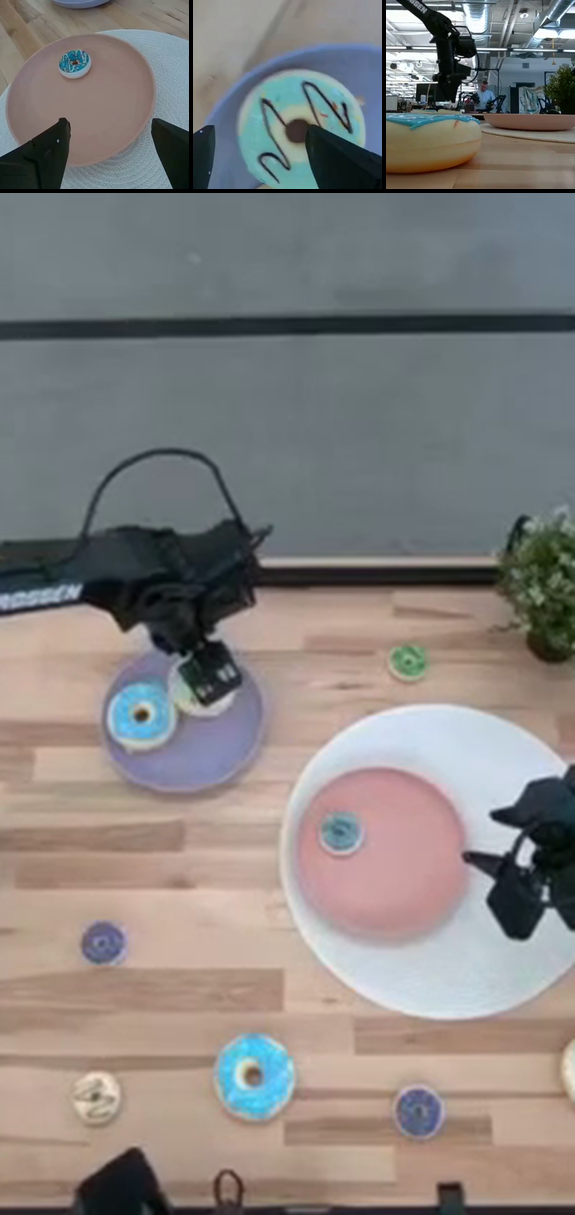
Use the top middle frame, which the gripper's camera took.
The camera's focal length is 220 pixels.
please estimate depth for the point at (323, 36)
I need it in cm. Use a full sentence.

In this image, the depth of the point at (323, 36) is roughly 16.4 cm.

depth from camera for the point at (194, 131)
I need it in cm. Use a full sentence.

The camera sees the point at (194, 131) at a depth of 16.7 cm.

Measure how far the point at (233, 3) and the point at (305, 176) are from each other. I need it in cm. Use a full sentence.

The direct distance between the point at (233, 3) and the point at (305, 176) works out to 13.0 cm.

